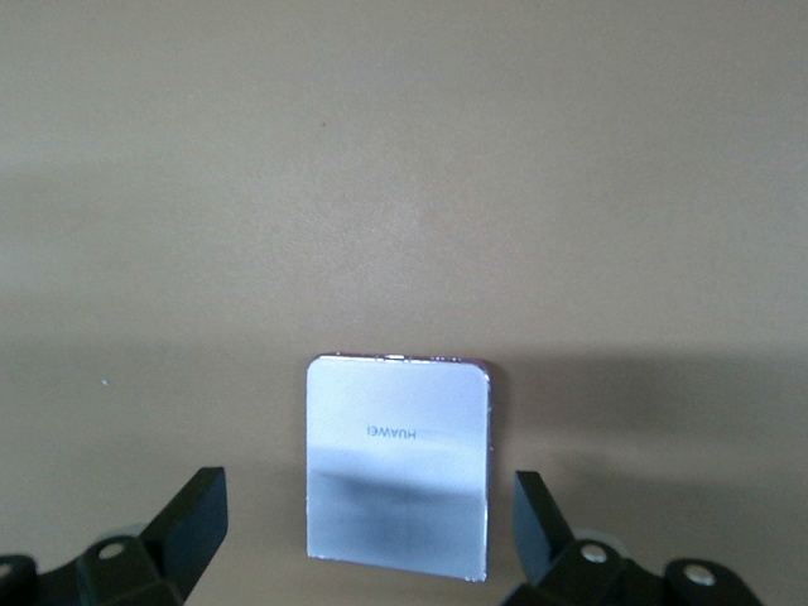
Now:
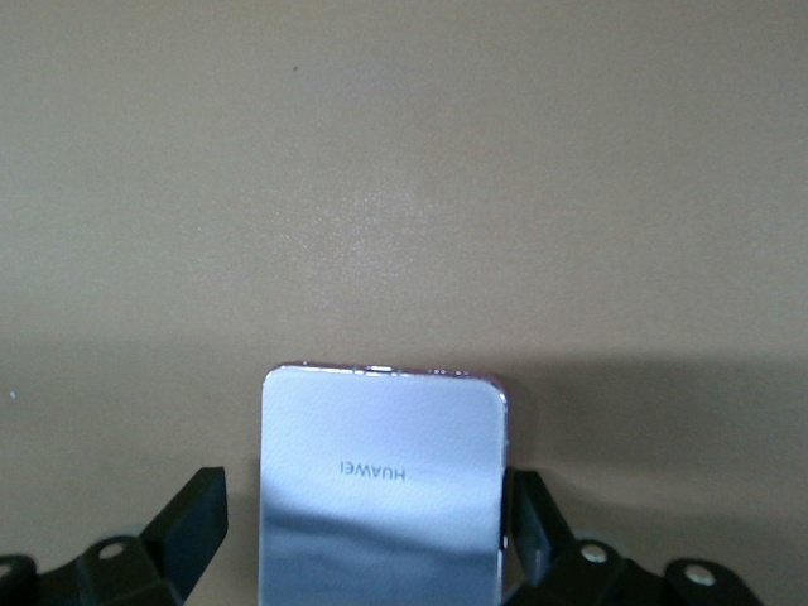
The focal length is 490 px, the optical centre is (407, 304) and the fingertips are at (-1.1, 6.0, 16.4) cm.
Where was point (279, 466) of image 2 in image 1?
[321, 431]
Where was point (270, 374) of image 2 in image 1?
[313, 362]
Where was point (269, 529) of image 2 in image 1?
[314, 486]
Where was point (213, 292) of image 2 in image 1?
[263, 300]
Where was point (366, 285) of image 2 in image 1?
[383, 293]
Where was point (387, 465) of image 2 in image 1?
[402, 428]
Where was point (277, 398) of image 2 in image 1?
[318, 380]
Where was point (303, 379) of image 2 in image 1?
[338, 366]
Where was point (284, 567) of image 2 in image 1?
[326, 518]
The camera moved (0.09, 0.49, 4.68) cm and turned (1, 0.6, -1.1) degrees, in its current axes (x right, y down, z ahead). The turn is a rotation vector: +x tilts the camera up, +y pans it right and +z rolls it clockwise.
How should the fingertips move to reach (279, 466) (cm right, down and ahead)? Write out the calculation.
Match in image 1: (321, 431)
Lens distortion: small
With the camera's turn undone = (321, 431) rotated by (-1, -0.6, 1.1) degrees = (313, 439)
Parallax in x = 313 - 279 = 34 px
Pixels from centre = 313 - 407 = -94 px
Depth = (focal length · move right - pixels from centre · move ahead) / parallax = (490 · 0.09 - (-94) · 4.68) / 34 = (44.1 - (-439.92)) / 34 = 484.02 / 34 = 14.2 cm
Right of the camera = (x - centre x) · depth / focal length = (279 - 407) · 14.2 / 490 = -3.7 cm
Down from the camera = (y - centre y) · depth / focal length = (466 - 304) · 14.2 / 490 = 4.7 cm
Offset = (right, down, depth) - fingertips = (-3.7, 4.7, 14.2) - (-1.1, 6.0, 16.4) = (-2.6, -1.3, -2.2) cm
If I closed now, would that point be between the fingertips? maybe
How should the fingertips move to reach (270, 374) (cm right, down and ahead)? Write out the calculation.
Match in image 1: (313, 362)
Lens distortion: small
With the camera's turn undone = (313, 362) rotated by (-1, -0.6, 1.1) degrees = (306, 369)
Parallax in x = 306 - 270 = 36 px
Pixels from centre = 306 - 407 = -101 px
Depth = (focal length · move right - pixels from centre · move ahead) / parallax = (490 · 0.09 - (-101) · 4.68) / 36 = (44.1 - (-472.68)) / 36 = 516.78 / 36 = 14.4 cm
Right of the camera = (x - centre x) · depth / focal length = (270 - 407) · 14.4 / 490 = -4.0 cm
Down from the camera = (y - centre y) · depth / focal length = (374 - 304) · 14.4 / 490 = 2.1 cm
Offset = (right, down, depth) - fingertips = (-4.0, 2.1, 14.4) - (-1.1, 6.0, 16.4) = (-2.9, -3.9, -2.0) cm
If I closed now, would that point be between the fingertips? no
